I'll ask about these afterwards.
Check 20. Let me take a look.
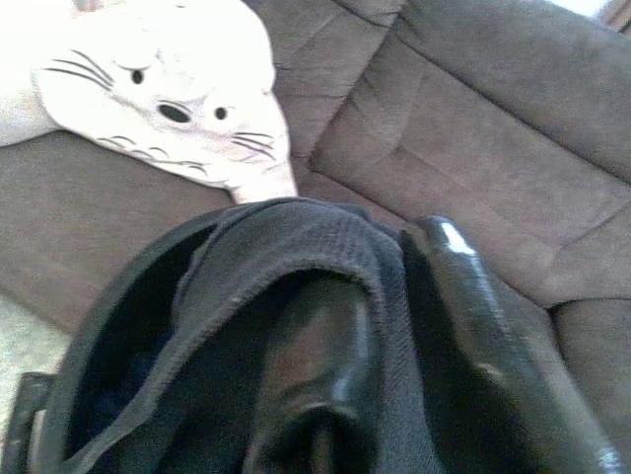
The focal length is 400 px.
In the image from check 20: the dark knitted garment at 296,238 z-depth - 0.074 m
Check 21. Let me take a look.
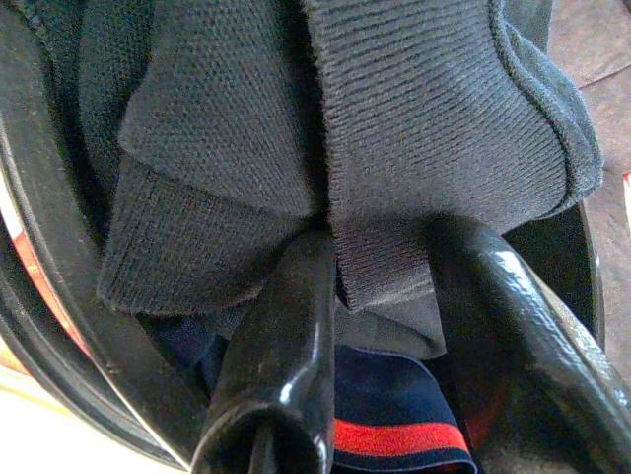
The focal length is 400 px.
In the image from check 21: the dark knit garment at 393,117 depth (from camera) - 0.078 m
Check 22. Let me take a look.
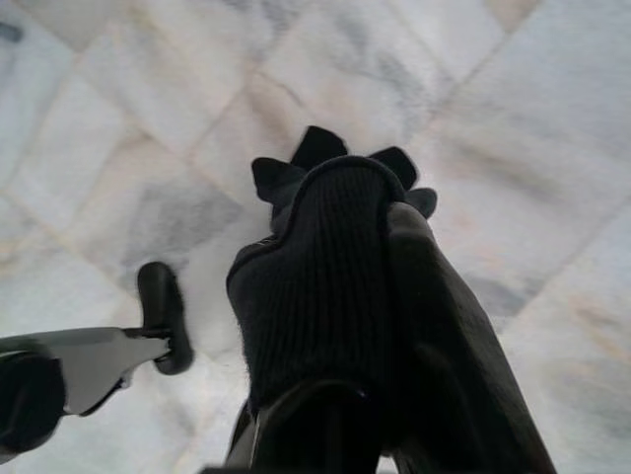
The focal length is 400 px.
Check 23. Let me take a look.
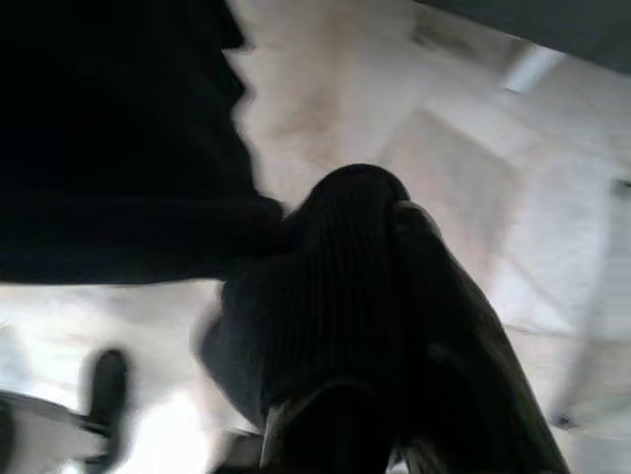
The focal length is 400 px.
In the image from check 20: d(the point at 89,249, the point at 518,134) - 0.818 m
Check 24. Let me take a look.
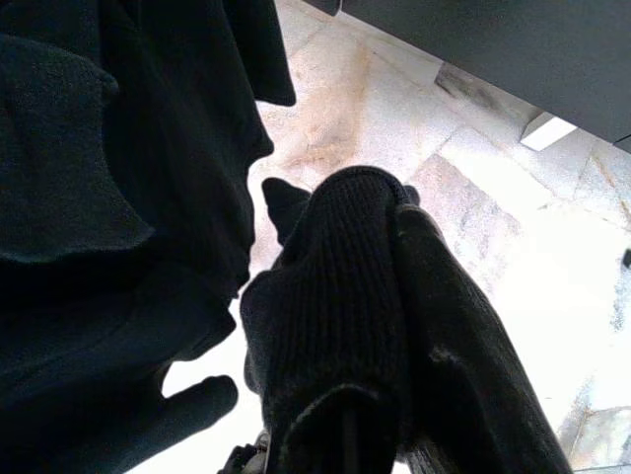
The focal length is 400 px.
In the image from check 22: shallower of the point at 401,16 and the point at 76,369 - the point at 76,369
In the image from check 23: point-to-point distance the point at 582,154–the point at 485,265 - 0.309 m
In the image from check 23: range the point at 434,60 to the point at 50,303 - 0.797 m
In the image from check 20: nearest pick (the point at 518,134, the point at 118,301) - the point at 118,301
